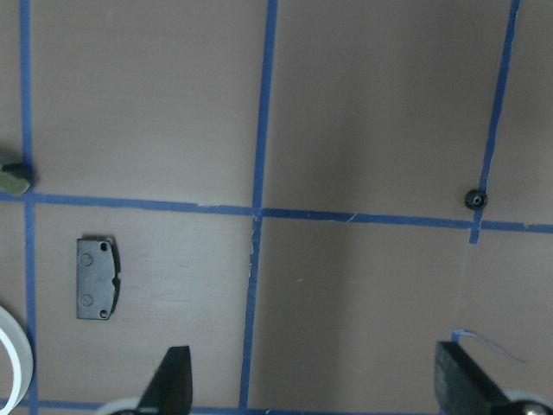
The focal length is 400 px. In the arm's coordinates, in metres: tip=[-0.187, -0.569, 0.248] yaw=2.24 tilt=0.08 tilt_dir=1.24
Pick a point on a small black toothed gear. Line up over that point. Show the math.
Small black toothed gear: pixel (477, 198)
Spot straight below the gripper: (280, 224)
Offset right in the image ~ 0.199 m
Offset up in the image ~ 0.024 m
Image right, in the arm's axes = (cos(yaw), sin(yaw)) = (cos(2.24), sin(2.24)) = (-0.620, 0.784)
Image up, in the arm's axes = (-sin(yaw), cos(yaw)) = (-0.784, -0.620)
Move = offset right * image right + offset up * image up = 0.199 * (-0.620, 0.784) + 0.024 * (-0.784, -0.620) = (-0.142, 0.141) m
New position = tip + move = (-0.187, -0.569) + (-0.142, 0.141) = (-0.329, -0.428) m
Distance to move = sqrt((-0.142)**2 + 0.141**2) = 0.200 m
Lined up to begin with (within 0.02 m)? 0.200 >= 0.02, so no
